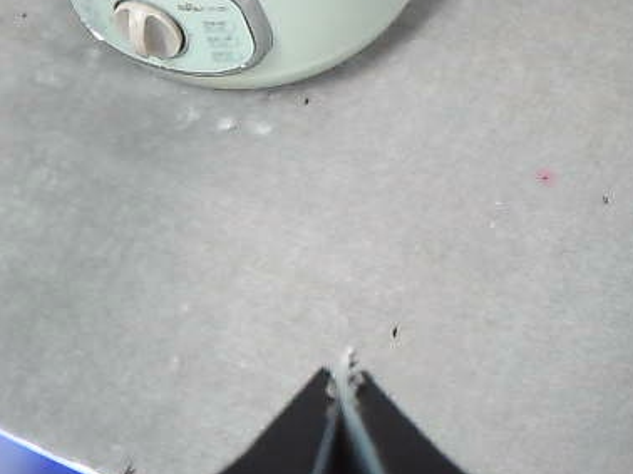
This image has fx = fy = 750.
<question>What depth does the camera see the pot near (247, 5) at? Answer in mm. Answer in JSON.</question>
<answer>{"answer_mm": 394}</answer>
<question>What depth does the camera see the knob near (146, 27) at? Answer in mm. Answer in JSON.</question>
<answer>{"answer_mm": 404}</answer>
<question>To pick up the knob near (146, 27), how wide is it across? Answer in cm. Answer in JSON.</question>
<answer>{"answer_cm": 3.9}</answer>
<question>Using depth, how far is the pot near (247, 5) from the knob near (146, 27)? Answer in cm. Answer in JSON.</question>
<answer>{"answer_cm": 5.7}</answer>
